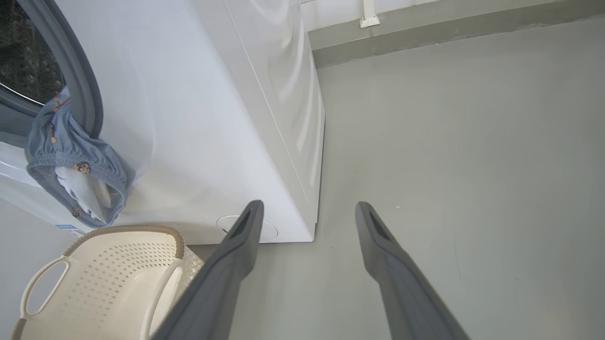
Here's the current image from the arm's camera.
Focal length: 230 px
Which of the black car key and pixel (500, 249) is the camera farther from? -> I can't find the black car key in this picture.
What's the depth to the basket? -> 455mm.
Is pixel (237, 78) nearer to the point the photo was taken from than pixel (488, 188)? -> Yep.
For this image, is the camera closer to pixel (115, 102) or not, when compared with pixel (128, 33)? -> Nope.
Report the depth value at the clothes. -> 259mm.
